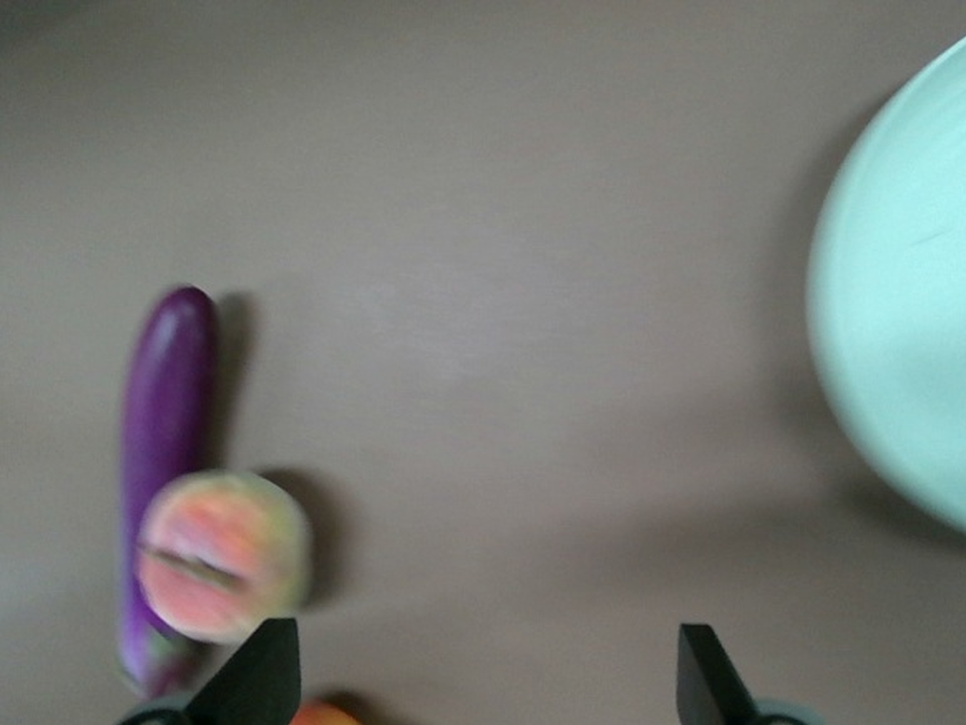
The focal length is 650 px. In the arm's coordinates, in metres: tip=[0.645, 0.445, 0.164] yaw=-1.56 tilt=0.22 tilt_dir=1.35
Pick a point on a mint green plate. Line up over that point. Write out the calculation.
Mint green plate: pixel (936, 273)
Spot straight below the gripper: (581, 497)
Gap right in the image ≈ 0.159 m
Gap up in the image ≈ 0.107 m
Image right, in the arm's axes = (cos(yaw), sin(yaw)) = (cos(-1.56), sin(-1.56)) = (0.011, -1.000)
Image up, in the arm's axes = (-sin(yaw), cos(yaw)) = (1.000, 0.011)
Move = gap right × image right + gap up × image up = 0.159 × (0.011, -1.000) + 0.107 × (1.000, 0.011) = (0.109, -0.158) m
New position = tip + move = (0.645, 0.445) + (0.109, -0.158) = (0.754, 0.287) m
Length of the move = √(0.109² + (-0.158)²) = 0.192 m
Lined up to begin with (within 0.02 m)? 0.192 ≥ 0.02, so no
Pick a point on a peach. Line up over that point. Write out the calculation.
Peach: pixel (223, 557)
Spot straight below the gripper: (581, 497)
Gap right in the image ≈ -0.163 m
Gap up in the image ≈ -0.022 m
Image right, in the arm's axes = (cos(yaw), sin(yaw)) = (cos(-1.56), sin(-1.56)) = (0.011, -1.000)
Image up, in the arm's axes = (-sin(yaw), cos(yaw)) = (1.000, 0.011)
Move = gap right × image right + gap up × image up = -0.163 × (0.011, -1.000) + (-0.022) × (1.000, 0.011) = (-0.024, 0.163) m
New position = tip + move = (0.645, 0.445) + (-0.024, 0.163) = (0.621, 0.608) m
Length of the move = √((-0.024)² + 0.163²) = 0.165 m
Lined up to begin with (within 0.02 m)? 0.165 ≥ 0.02, so no
